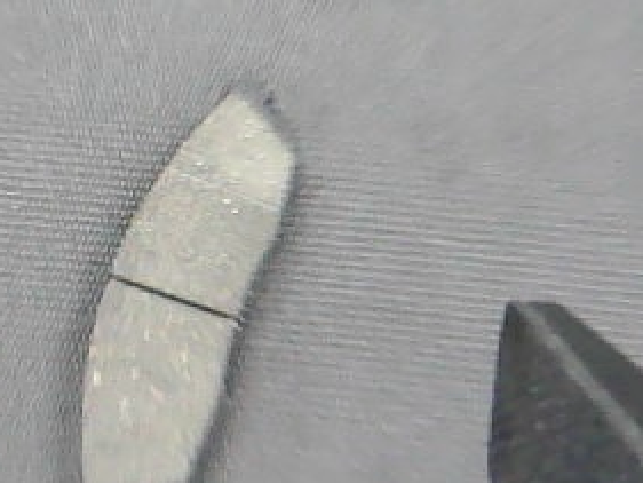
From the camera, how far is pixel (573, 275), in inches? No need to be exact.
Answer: Approx. 11 inches
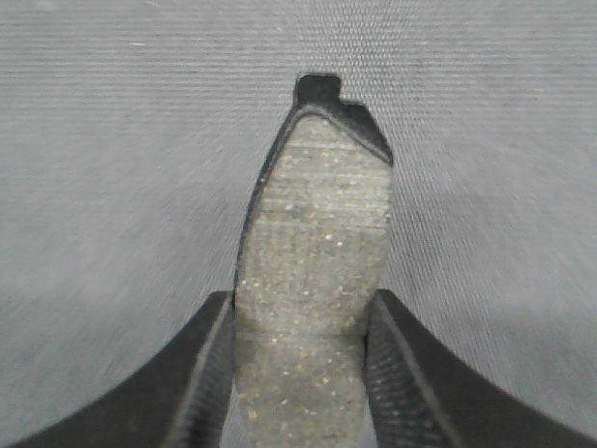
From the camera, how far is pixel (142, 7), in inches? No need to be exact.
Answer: Approx. 7 inches
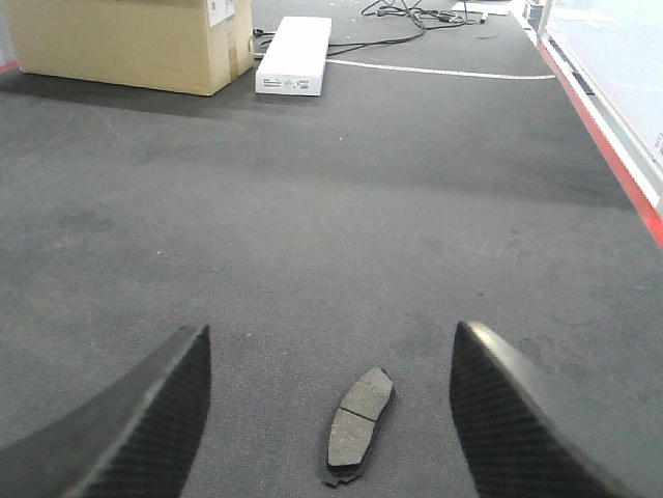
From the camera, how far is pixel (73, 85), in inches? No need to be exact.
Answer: Approx. 43 inches
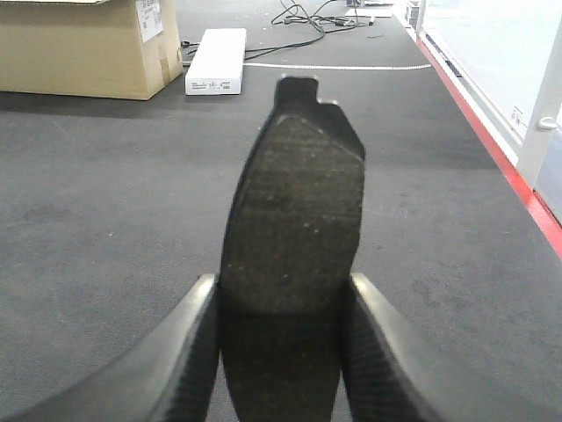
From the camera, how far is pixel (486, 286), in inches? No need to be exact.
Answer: Approx. 20 inches
